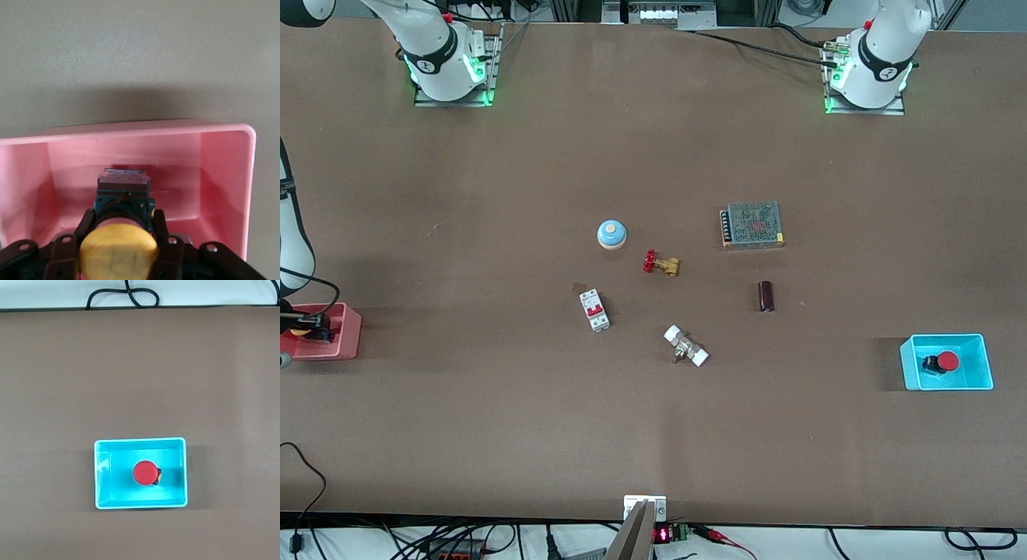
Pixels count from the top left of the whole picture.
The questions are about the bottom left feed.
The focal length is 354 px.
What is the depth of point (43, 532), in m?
0.625
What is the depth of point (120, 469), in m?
0.621
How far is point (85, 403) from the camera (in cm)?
63.2
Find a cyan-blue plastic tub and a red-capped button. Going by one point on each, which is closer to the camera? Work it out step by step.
Cyan-blue plastic tub: pixel (110, 490), depth ~ 61.6 cm
Red-capped button: pixel (145, 473), depth ~ 53.9 cm
Compare the depths: 53.9 < 61.6
Closer to the camera: red-capped button
